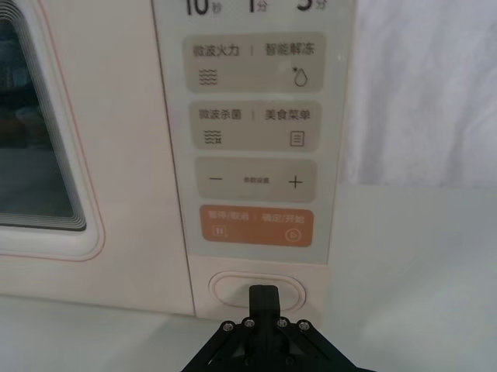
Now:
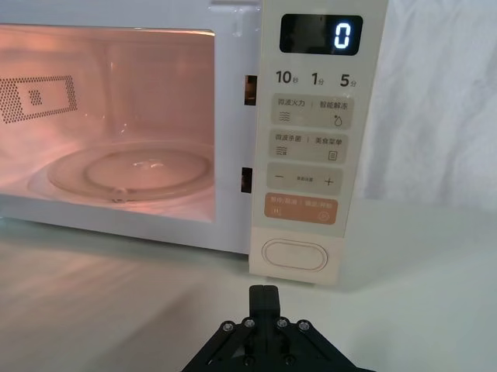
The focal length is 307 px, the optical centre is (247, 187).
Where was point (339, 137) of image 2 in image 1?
[305, 106]
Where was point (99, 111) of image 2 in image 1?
hidden
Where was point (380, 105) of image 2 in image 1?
[372, 67]
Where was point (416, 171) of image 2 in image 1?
[419, 146]
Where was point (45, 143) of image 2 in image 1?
out of view
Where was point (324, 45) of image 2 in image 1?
out of view
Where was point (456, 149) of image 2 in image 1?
[466, 115]
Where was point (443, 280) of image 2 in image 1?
[471, 296]
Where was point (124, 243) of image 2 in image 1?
hidden
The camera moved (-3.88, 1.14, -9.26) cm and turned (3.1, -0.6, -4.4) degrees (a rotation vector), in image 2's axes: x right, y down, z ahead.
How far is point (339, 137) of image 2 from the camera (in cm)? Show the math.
In image 1: (305, 106)
Lens distortion: small
Corrected for the turn = (305, 106) rotated by (-3.1, 0.6, 4.4) degrees = (313, 128)
Parallax in x = 313 − 339 = -26 px
Pixels from centre = 313 − 247 = 66 px
Depth = (focal length × move right − pixels from centre × move ahead) / parallax = (307 × (-3.88) − 66 × (-9.26)) / (-26) = (-1191.16 − (-611.16)) / (-26) = -580 / (-26) = 22.3 cm
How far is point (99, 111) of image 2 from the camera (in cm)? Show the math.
In image 1: hidden, so can't triangulate
Estimated depth ≈ 50.2 cm
